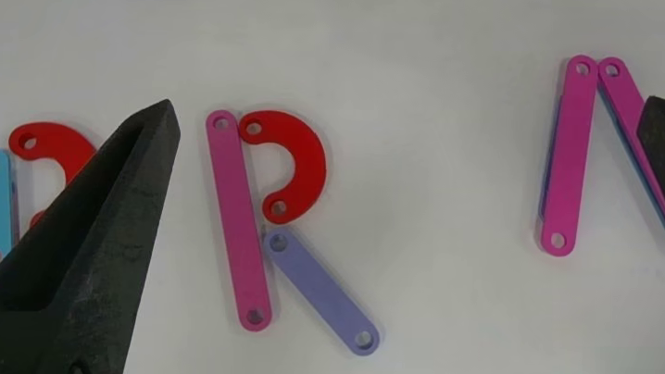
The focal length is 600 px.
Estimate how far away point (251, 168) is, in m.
0.36
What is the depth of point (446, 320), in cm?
34.0
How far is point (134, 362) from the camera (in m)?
0.32
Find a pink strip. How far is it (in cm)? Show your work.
Location: (244, 255)
Edges: (218, 110), (258, 330)
Span in the image = sqrt((258 - 218)^2 + (330 - 110)^2) = 224 px
Physical span: about 13.0 cm
Depth = focal length * physical span / span in the image = 600 * 13.0 / 224 = 34.8 cm
